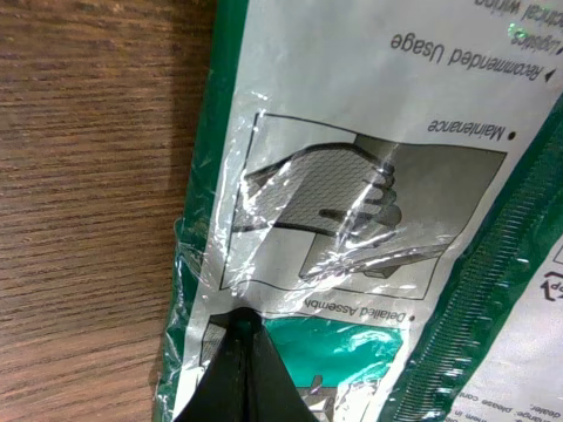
Query: Give the depth of pixel x=389, y=181 relative to the camera. I need it in centimetres.
Result: 8.3
Query: How far is pixel x=501, y=182 from me, looking through this camera? I need it in centimetres.
Result: 9.1
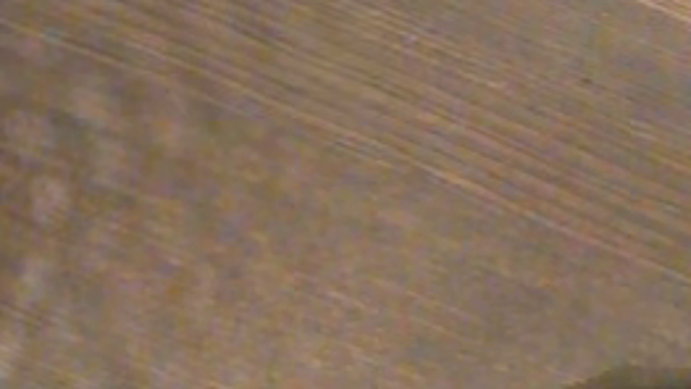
Query: Give the depth of pixel x=298, y=122 relative to the camera. I need it in centimetres.
Result: 35.4
Query: How far is pixel x=116, y=364 from me, looking through this camera? I need it in centimetres.
Result: 34.0
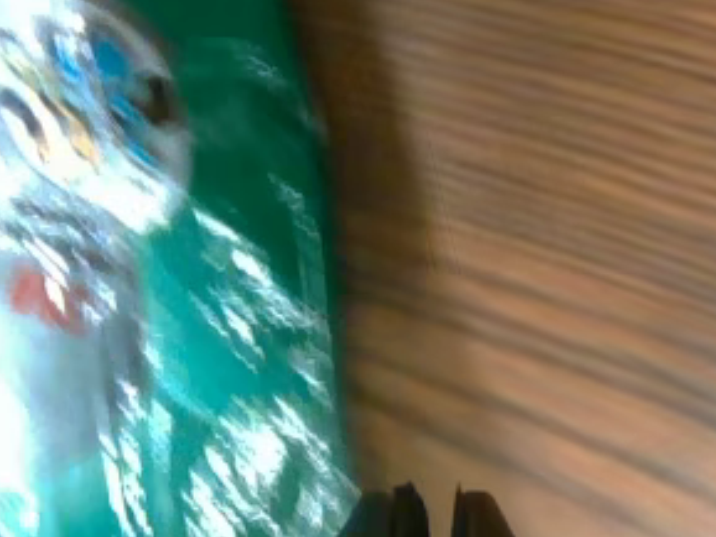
Query: Give the depth of pixel x=147, y=513 relative to the camera. I need it in centimetres.
Result: 14.3
Query: How far is pixel x=313, y=369 from me, looking through this camera? I need it in centimetres.
Result: 12.0
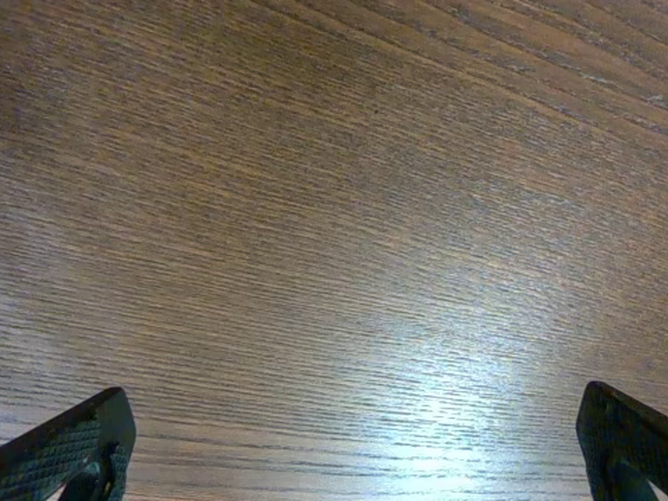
Query: Give the depth of pixel x=533, y=441 relative to the camera. I need it in centimetres.
Result: 18.9
Query: How far is pixel x=589, y=308 from me, looking through this camera? I need it in centimetres.
Result: 17.0
